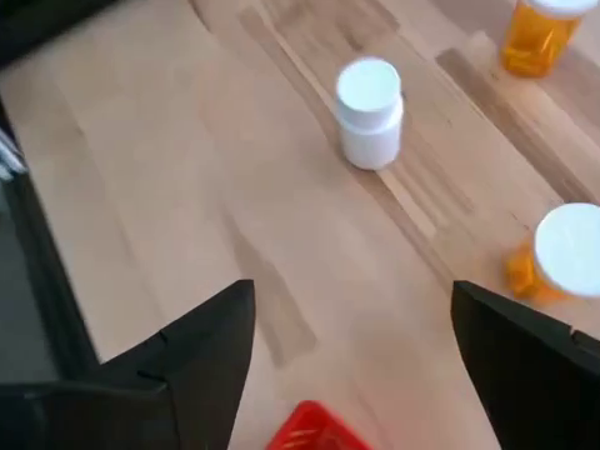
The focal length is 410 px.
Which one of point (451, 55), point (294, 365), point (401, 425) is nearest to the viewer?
point (401, 425)

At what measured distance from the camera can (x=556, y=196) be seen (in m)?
0.255

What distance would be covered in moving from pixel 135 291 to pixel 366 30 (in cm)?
26.6

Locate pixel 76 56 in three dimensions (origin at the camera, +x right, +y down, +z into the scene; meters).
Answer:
(-0.199, -0.151, 0.372)

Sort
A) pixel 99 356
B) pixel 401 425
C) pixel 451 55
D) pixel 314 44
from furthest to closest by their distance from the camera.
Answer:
pixel 314 44, pixel 451 55, pixel 99 356, pixel 401 425

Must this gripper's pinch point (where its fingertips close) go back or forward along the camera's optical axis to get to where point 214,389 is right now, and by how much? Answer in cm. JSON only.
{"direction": "back", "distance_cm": 3.2}

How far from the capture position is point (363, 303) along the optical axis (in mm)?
258

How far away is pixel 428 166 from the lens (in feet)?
0.913

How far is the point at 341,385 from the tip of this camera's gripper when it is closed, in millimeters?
159

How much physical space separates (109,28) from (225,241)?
242mm

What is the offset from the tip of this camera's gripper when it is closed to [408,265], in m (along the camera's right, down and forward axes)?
(0.054, 0.008, 0.152)

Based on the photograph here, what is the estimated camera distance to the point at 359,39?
32.2 centimetres

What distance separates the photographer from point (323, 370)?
0.250 metres

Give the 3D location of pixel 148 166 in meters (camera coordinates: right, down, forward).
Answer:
(-0.117, -0.045, 0.321)

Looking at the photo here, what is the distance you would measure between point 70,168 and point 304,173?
0.191m

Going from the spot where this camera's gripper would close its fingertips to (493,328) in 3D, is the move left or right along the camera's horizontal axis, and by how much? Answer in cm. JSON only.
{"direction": "right", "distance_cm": 2.4}

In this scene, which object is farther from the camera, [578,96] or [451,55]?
[451,55]

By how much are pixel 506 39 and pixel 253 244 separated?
233 mm

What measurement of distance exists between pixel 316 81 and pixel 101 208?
7.54 inches

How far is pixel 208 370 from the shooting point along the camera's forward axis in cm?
7.4

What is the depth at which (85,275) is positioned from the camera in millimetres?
302

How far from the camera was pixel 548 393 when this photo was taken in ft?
0.217

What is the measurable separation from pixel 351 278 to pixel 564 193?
0.489 feet

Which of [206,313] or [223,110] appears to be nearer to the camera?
[206,313]

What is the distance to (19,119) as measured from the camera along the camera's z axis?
36.1 centimetres

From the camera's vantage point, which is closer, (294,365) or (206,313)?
(206,313)

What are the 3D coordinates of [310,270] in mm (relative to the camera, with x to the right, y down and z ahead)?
(7, 30, 271)
